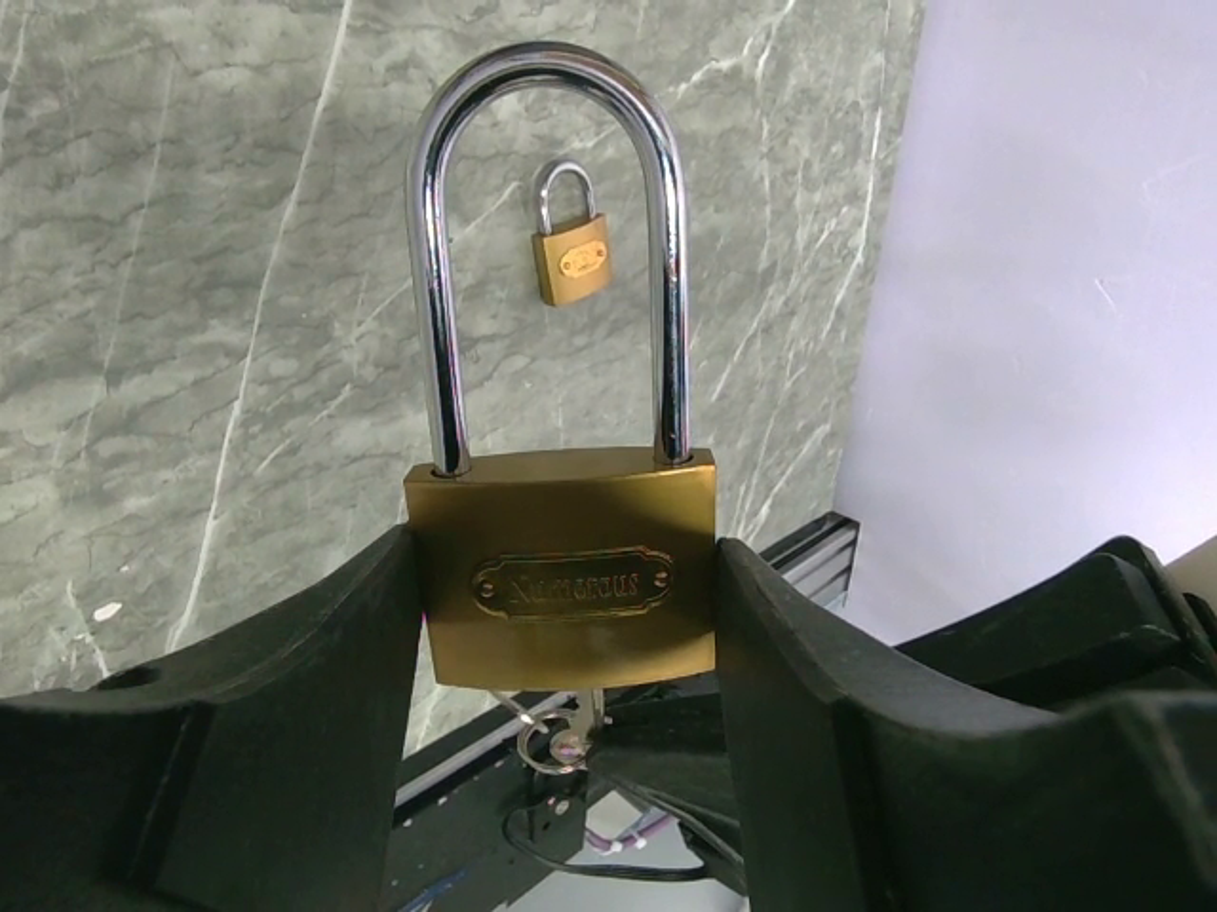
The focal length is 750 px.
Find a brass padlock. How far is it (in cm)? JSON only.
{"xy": [567, 559], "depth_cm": 13.5}
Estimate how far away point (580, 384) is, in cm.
36.7
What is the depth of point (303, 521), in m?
0.28
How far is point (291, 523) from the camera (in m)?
0.28
